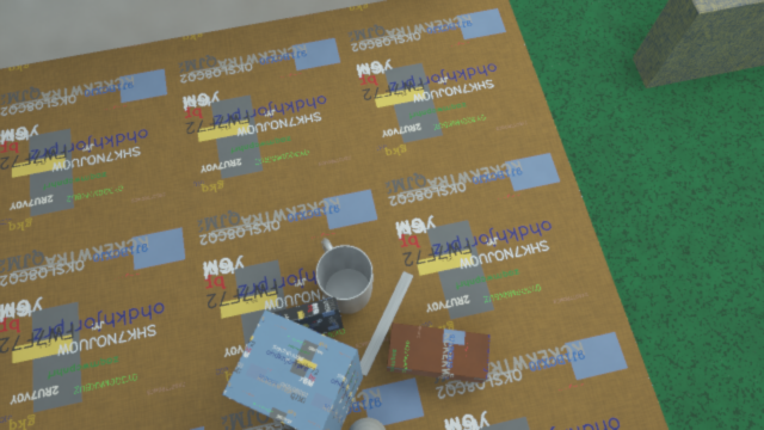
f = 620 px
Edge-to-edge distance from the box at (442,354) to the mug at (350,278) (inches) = 2.0
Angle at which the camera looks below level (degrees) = 68
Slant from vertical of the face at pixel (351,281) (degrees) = 90
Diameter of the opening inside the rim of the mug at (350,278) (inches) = 3.0
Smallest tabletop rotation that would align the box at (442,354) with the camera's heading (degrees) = 83
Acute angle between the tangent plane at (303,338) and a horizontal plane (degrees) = 0
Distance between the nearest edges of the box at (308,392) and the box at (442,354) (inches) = 1.4
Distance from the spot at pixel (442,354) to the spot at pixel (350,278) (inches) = 7.4
